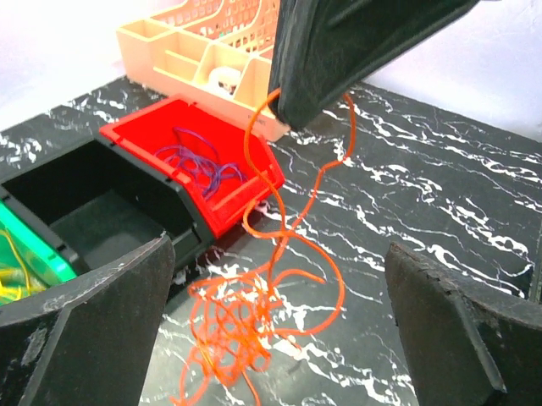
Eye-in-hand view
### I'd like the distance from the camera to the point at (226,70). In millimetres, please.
573

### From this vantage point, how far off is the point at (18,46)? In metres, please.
0.539

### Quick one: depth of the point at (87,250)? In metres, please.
0.390

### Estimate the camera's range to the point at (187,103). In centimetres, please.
47.0

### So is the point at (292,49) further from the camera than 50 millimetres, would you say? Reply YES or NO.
YES.

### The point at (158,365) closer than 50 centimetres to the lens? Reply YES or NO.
YES.

